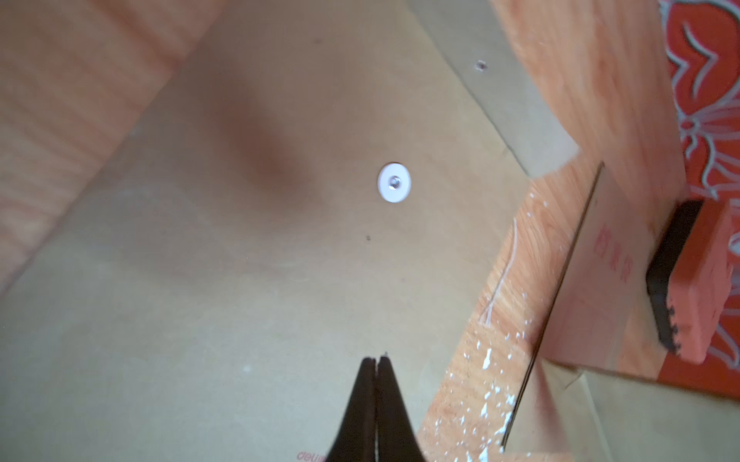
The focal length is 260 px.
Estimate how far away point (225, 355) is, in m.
0.14
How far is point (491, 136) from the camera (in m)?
0.21
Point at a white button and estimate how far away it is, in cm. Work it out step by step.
Location: (394, 178)
Endpoints: (394, 163), (394, 202)
Size in pixels = 202 - 163 = 39 px
Actual size ≈ 2.4 cm
Depth = focal length * actual size / size in pixels = 260 * 2.4 / 39 = 16.0 cm
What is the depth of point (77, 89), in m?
0.10
